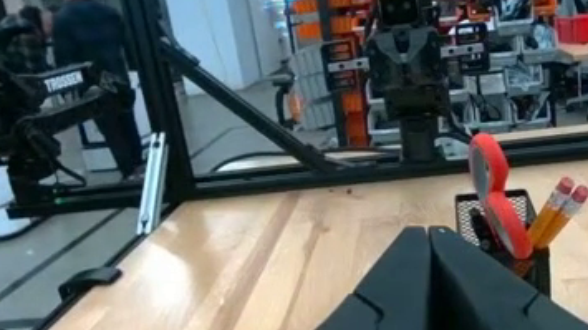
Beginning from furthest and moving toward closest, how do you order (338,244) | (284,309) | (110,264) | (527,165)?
(527,165) → (110,264) → (338,244) → (284,309)

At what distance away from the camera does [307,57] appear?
249.0 cm

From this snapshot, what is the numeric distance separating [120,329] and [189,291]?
0.235 feet

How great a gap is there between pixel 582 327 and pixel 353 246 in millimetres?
511

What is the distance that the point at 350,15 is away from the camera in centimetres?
230.1

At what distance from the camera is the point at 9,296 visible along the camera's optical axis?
2458 millimetres

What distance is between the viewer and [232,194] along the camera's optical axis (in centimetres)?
79.2

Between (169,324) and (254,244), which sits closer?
(169,324)

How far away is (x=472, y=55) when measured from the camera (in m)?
0.58

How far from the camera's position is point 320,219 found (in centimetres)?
65.2

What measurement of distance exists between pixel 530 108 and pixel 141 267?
1899mm

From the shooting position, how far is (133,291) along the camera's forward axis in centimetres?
56.4

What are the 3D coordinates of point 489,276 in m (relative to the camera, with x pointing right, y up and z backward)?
(0.029, -0.016, -0.076)

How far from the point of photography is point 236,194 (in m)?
0.79

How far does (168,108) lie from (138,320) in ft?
1.12

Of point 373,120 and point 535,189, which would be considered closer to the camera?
point 535,189

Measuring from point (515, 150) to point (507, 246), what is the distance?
48.4 cm

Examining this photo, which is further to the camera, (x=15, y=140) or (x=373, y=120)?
(x=373, y=120)

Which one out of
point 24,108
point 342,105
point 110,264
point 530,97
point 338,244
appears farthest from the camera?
point 342,105

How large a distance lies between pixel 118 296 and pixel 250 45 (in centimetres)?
437.6

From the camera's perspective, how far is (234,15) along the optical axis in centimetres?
469.2

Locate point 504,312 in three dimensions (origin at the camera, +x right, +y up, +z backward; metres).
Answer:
(0.027, -0.019, -0.065)

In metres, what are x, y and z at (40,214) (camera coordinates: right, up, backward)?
(-0.372, -0.074, -0.862)
